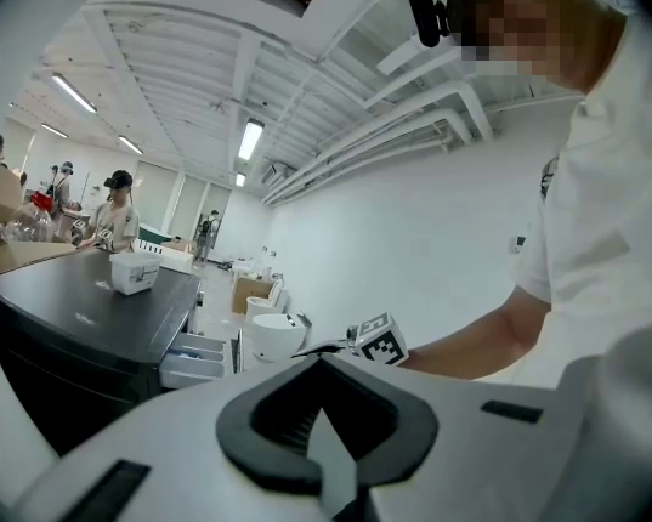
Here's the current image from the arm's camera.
<question>What distance is there between the drawer at pixel column 198, row 362 and the spot at pixel column 148, row 204 (meters)?</question>
<answer>Approximately 5.91m.</answer>
<question>What's the camera-distance offset of the spot at pixel column 148, row 204 beyond the drawer at pixel column 198, row 362 (meters)?</question>
<answer>Approximately 3.31m.</answer>
<question>Distance from camera to the spot at pixel column 426, row 112: does it exceed 0.4m?</question>
<answer>Yes.</answer>
<question>Now find how far the spot at pixel column 426, row 112 is from the spot at pixel column 188, row 181. (in meters)</question>
<answer>Approximately 5.33m.</answer>
